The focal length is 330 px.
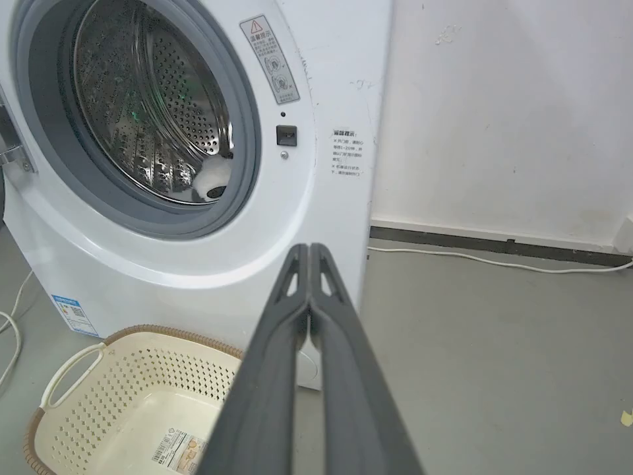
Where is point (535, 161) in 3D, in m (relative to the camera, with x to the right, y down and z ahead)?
(0.538, -0.185, 0.822)

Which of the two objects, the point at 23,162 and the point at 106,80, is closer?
the point at 23,162

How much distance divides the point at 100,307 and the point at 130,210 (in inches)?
9.01

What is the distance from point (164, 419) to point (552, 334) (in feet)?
2.763

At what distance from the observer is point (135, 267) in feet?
1.750

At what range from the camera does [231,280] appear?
482 mm

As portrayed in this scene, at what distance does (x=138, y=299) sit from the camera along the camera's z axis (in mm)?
554

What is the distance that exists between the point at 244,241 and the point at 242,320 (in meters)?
0.146

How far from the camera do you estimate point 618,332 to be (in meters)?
0.740

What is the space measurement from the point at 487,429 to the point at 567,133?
0.686 metres

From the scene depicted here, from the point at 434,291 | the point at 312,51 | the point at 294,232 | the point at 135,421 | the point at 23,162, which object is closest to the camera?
the point at 312,51

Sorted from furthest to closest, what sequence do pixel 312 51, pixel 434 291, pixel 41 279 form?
pixel 434 291 → pixel 41 279 → pixel 312 51

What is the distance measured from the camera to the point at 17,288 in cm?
83.5

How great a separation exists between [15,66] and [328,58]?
0.423 m

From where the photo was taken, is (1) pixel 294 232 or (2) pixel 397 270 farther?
(2) pixel 397 270

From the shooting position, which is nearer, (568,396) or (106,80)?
(106,80)

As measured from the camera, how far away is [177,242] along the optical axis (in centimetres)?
49.3

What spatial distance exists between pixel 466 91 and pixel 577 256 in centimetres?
55.8

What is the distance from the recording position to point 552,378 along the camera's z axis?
25.41 inches

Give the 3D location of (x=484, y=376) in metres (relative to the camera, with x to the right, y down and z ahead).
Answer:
(0.342, 0.283, 0.648)

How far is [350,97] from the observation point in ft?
1.063

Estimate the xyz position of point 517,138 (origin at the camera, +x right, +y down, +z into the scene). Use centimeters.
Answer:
(48.4, -23.8, 80.8)

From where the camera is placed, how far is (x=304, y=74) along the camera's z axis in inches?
13.21
